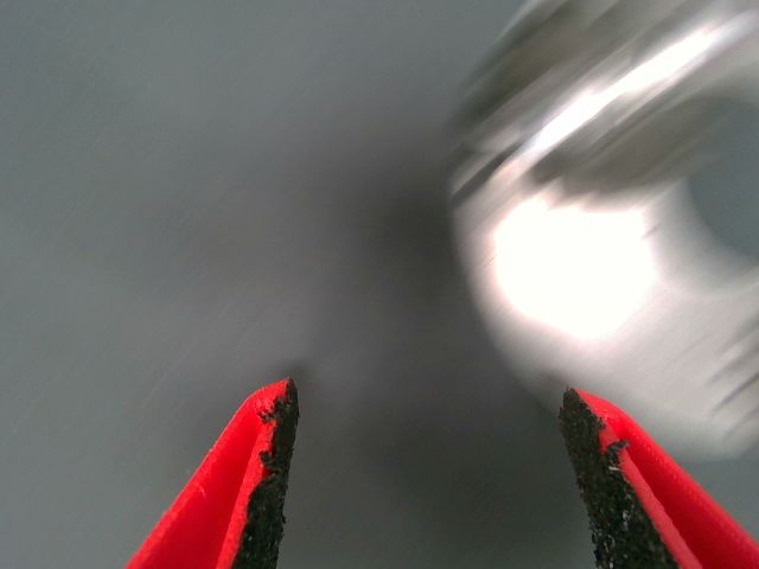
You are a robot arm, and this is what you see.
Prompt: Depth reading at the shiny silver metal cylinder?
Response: Roughly 11.2 centimetres

